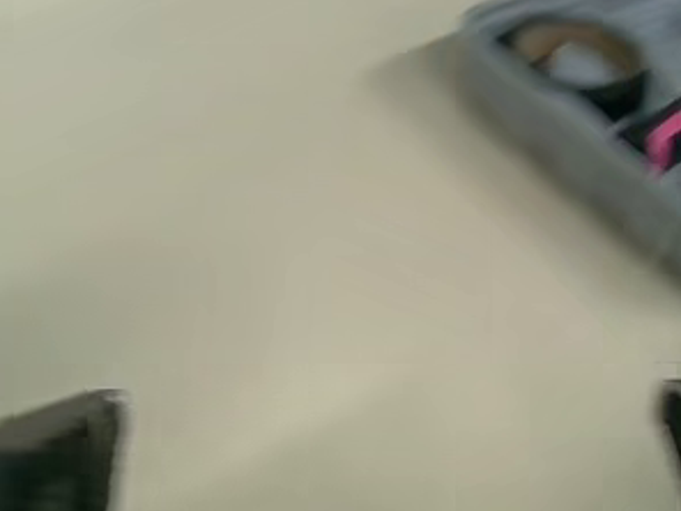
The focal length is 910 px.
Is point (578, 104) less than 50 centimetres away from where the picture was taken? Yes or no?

Yes

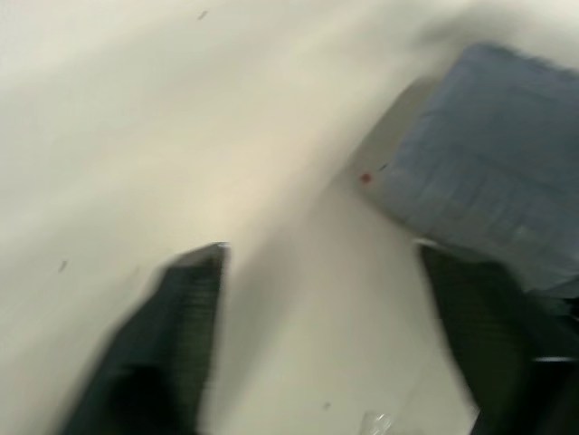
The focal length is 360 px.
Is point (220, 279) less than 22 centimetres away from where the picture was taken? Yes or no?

Yes

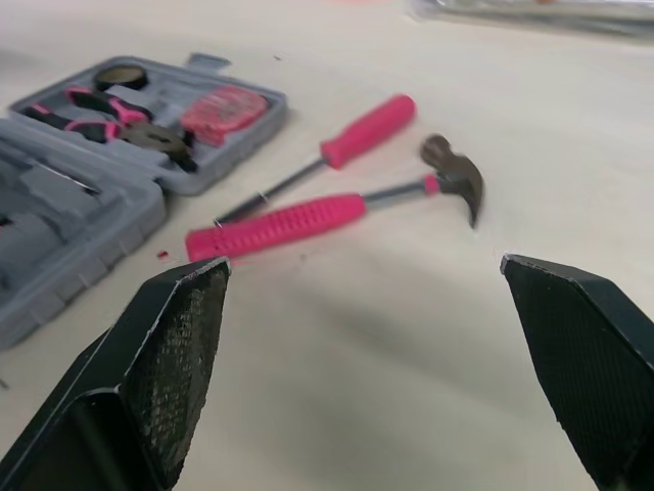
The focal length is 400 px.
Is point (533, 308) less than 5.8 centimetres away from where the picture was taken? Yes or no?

No

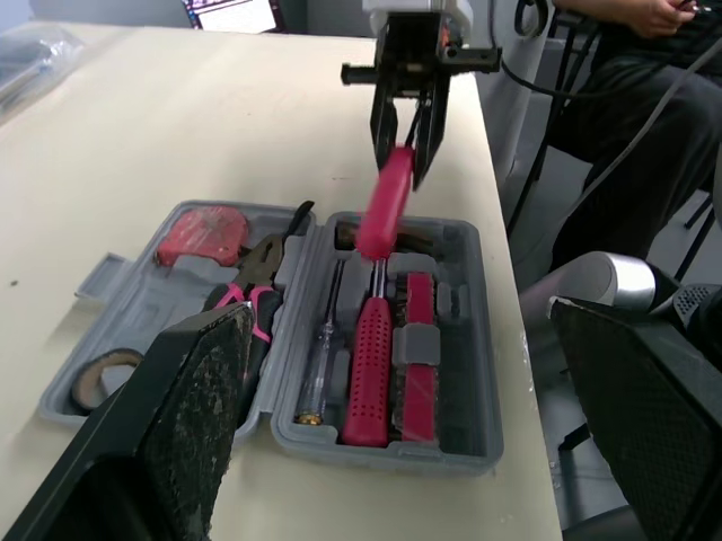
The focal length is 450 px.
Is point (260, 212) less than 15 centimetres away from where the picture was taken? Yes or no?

No

